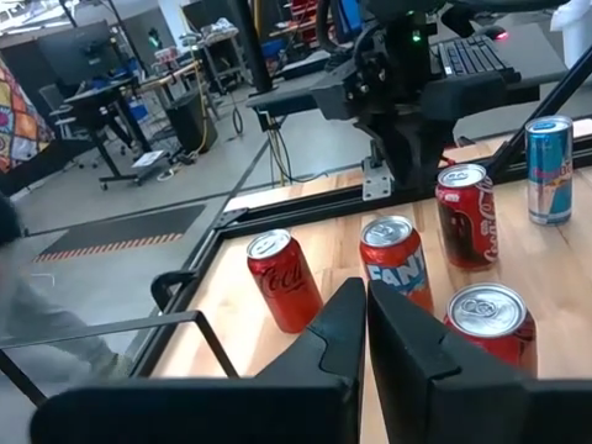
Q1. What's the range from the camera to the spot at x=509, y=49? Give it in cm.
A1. 101.6 cm.

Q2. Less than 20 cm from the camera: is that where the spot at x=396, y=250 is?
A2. No.

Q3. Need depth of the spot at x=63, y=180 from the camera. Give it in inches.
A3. 205.9 in.

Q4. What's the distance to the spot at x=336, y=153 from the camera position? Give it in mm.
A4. 3316 mm.

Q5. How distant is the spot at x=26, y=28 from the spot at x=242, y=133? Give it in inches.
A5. 107.5 in.

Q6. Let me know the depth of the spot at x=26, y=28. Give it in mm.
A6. 4788 mm.

